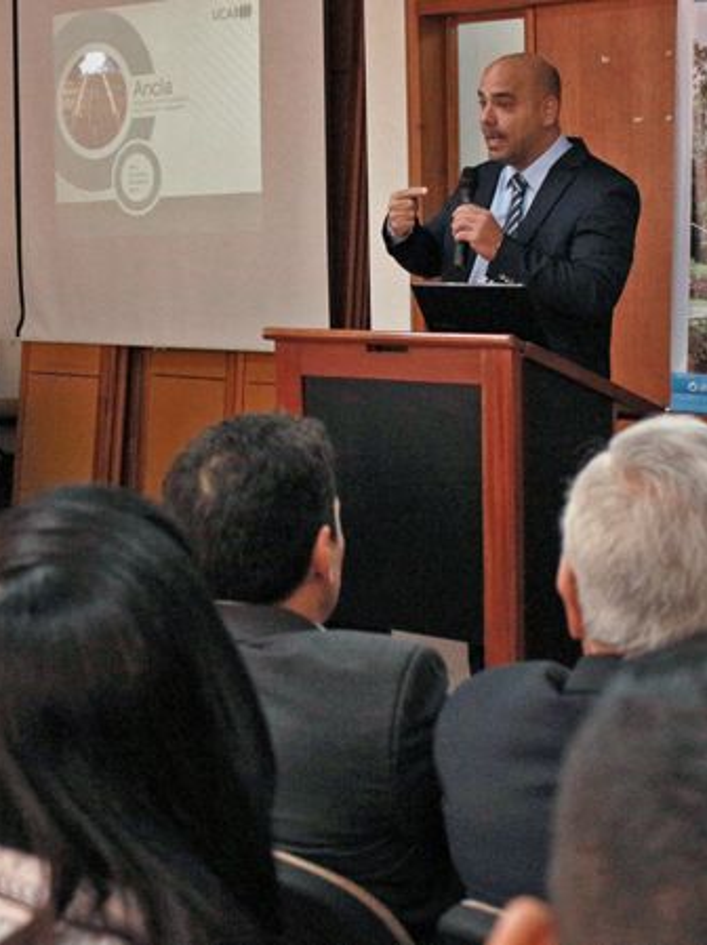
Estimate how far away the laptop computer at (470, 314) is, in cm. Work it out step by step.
Endpoints: (415, 302), (538, 317)
True span ≈ 27.6 cm
Apparent span = sqrt((538 - 415)^2 + (317 - 302)^2) = 124 px
Focal length ≈ 1820 px
Distance from the camera = focal length * true span / apparent span = 1820 * 27.6 / 124 = 405.1 cm
